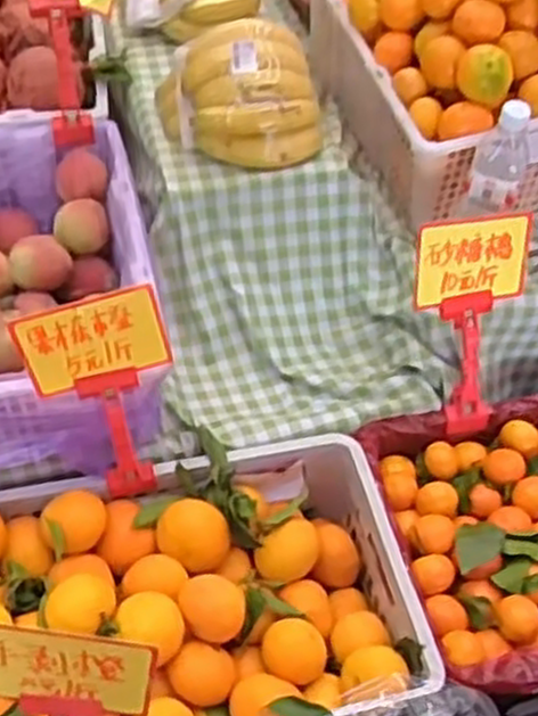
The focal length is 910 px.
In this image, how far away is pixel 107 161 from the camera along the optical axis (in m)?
1.192

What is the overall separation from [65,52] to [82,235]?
0.215 meters

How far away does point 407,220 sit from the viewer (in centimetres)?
120.9

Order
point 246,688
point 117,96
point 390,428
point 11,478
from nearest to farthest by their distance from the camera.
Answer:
1. point 246,688
2. point 11,478
3. point 390,428
4. point 117,96

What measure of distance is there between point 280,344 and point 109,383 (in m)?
0.309

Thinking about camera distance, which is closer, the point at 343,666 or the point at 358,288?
the point at 343,666

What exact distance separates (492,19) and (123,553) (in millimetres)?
718

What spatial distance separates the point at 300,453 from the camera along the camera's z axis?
1.069m

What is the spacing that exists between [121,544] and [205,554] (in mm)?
92

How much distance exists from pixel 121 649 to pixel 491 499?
22.15 inches

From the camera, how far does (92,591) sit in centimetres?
86.3

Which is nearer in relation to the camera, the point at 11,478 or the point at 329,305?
the point at 11,478

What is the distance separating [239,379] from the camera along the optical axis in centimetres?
115.9

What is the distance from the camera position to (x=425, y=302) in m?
1.039

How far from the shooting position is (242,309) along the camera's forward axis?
45.81 inches

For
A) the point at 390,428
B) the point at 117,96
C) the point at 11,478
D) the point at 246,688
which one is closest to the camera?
the point at 246,688

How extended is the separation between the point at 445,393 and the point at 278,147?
0.359 meters

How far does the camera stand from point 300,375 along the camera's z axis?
1.150 metres

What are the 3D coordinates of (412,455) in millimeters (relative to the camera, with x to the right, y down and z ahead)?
(179, 123, 1130)

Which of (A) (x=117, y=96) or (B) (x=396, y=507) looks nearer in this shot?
(B) (x=396, y=507)

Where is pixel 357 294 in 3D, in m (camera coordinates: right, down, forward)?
(0.115, -0.081, 1.205)

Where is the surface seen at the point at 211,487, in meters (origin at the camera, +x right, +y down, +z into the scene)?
(-0.064, 0.145, 1.008)

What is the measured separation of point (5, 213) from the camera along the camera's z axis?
1221 millimetres
